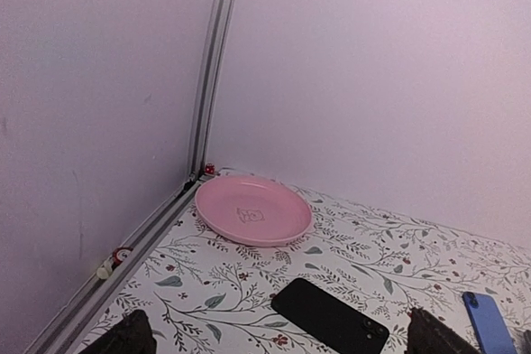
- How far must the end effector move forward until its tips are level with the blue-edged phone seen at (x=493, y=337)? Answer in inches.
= 5.5
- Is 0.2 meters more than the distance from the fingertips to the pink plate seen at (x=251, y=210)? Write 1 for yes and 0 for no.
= 0
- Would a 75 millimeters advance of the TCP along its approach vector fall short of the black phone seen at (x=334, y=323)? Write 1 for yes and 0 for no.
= 1
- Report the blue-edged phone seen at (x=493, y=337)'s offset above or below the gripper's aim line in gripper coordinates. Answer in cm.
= 27.6 down
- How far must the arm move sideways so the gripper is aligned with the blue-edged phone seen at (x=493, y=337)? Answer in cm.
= 32.0 right
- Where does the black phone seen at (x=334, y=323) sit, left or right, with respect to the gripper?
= right
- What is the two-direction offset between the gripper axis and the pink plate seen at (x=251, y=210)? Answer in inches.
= 2.0 left / 7.7 down
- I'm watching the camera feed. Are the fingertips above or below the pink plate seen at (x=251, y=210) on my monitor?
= below
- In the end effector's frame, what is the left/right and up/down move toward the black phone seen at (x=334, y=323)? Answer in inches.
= 2.6 right / 8.7 down
